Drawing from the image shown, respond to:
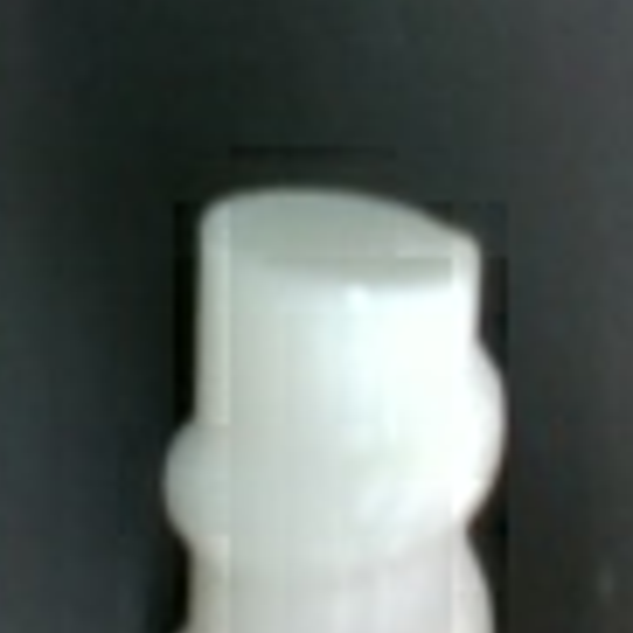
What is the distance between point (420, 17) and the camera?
93 mm

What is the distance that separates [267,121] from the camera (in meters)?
0.09

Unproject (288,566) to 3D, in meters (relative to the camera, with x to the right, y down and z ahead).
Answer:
(-0.002, 0.009, 0.073)

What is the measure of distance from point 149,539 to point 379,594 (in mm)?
31

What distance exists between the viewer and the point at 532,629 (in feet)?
0.33

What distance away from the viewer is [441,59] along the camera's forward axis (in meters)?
0.09

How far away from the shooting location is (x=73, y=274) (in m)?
0.10

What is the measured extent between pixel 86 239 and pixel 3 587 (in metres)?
0.02

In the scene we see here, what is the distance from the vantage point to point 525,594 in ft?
0.33

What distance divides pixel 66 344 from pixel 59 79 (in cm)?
1.3

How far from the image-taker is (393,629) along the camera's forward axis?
74 millimetres

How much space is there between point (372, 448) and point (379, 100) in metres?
0.03

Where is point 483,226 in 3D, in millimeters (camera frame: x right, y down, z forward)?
(14, -4, 96)

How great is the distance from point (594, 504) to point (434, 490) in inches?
1.18

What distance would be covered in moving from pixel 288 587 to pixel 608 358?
37mm

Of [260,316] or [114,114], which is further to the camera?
[114,114]

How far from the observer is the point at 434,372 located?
0.241 ft

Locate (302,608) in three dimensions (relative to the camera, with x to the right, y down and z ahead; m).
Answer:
(-0.001, 0.011, 0.074)

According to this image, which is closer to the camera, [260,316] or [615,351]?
[260,316]

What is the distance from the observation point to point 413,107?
0.09m
